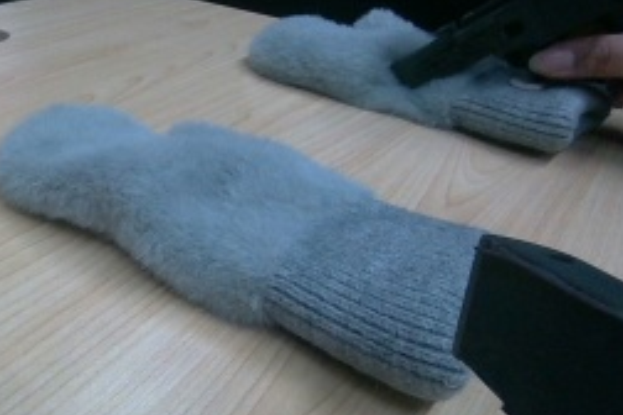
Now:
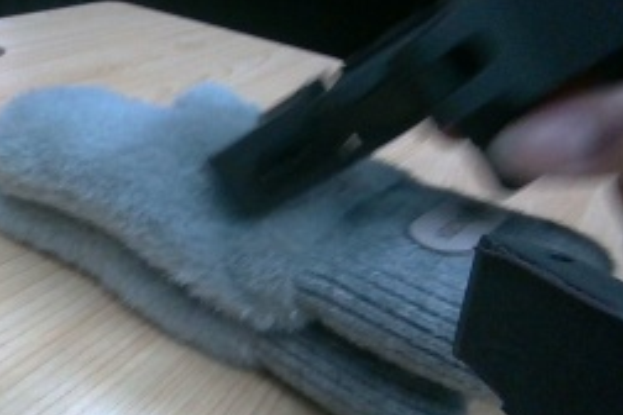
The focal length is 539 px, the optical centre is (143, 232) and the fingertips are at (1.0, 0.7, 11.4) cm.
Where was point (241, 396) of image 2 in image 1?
[253, 354]
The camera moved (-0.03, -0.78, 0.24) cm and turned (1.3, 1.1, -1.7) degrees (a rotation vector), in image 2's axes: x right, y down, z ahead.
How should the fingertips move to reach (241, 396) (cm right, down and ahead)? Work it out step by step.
Same point in image 1: (253, 354)
Lens distortion: small
Without the rotation = (253, 354) rotated by (-1.3, -1.1, 1.7) degrees = (239, 370)
Disparity in y = 370 - 396 = -26 px
Pixels from centre = 370 - 232 = 138 px
Depth = (focal length · move down - pixels from centre · move ahead) / disparity = (539 · (-0.78) - 138 · 0.24) / (-26) = (-420.42 - 33.12) / (-26) = -453.54 / (-26) = 17.4 cm
Right of the camera = (x - centre x) · depth / focal length = (241 - 143) · 17.4 / 539 = 3.2 cm
Down from the camera = (y - centre y) · depth / focal length = (396 - 232) · 17.4 / 539 = 5.3 cm
From the fingertips = (right, down, depth) - fingertips = (3.2, 5.3, 17.4) - (1.0, 0.7, 11.4) = (2.2, 4.6, 6.0) cm
Between the fingers? no
